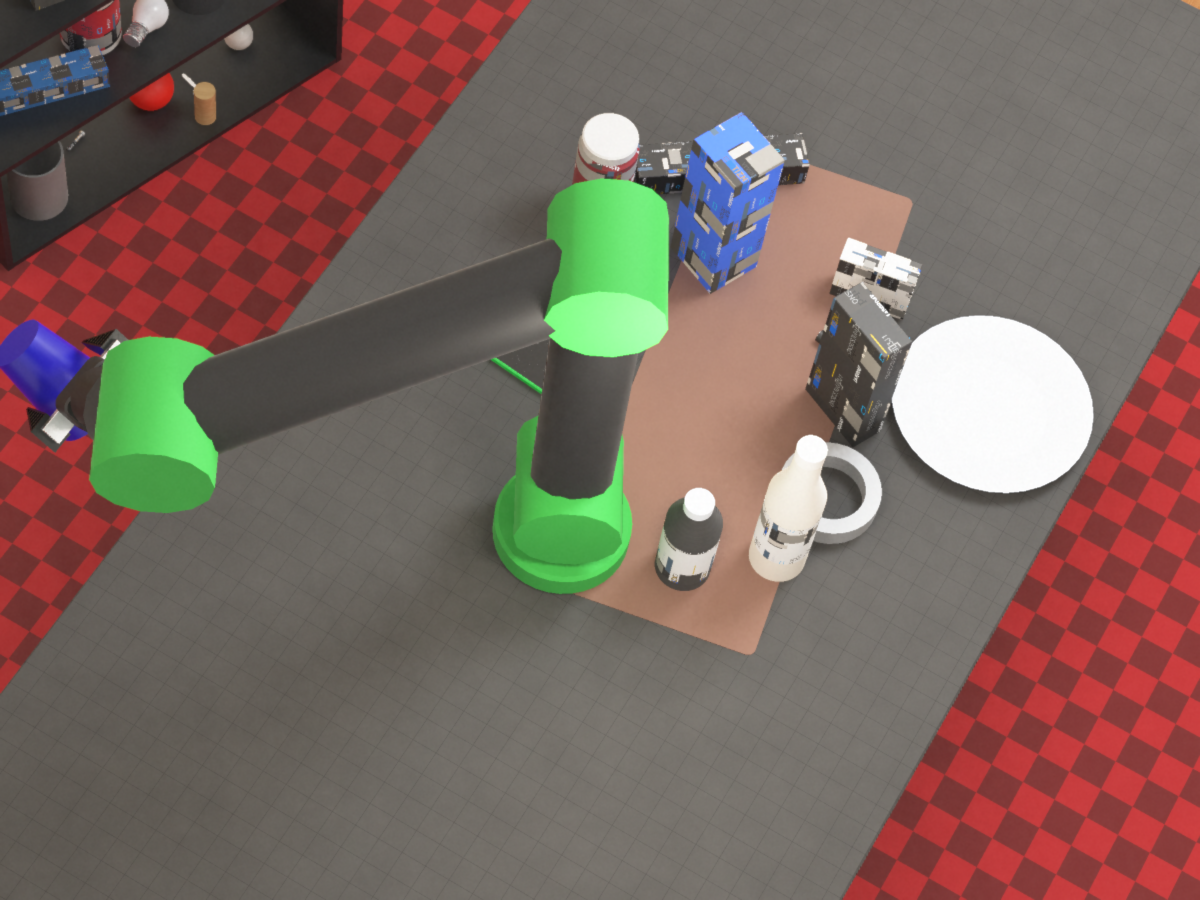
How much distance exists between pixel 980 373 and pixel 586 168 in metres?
0.485

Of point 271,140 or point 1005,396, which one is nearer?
point 1005,396

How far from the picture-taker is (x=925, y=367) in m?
3.173

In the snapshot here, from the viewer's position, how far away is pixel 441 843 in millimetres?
2865

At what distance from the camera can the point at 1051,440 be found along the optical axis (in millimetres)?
3147

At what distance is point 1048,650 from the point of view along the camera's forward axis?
12.901ft

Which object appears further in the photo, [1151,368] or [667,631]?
[1151,368]

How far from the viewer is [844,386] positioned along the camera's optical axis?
307.1 centimetres

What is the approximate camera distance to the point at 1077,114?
132.83 inches

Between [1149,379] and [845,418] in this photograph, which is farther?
[1149,379]

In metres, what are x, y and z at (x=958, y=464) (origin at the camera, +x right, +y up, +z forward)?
(0.383, -0.015, 3.117)

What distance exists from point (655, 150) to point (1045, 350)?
1.588 ft

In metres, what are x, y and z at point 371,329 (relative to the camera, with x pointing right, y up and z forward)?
(-0.200, 0.106, 2.555)

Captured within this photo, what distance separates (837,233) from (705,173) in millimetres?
253

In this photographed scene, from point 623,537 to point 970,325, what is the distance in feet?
1.587

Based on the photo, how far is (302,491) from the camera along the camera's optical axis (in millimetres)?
3039

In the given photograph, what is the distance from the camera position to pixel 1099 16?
3.447 meters
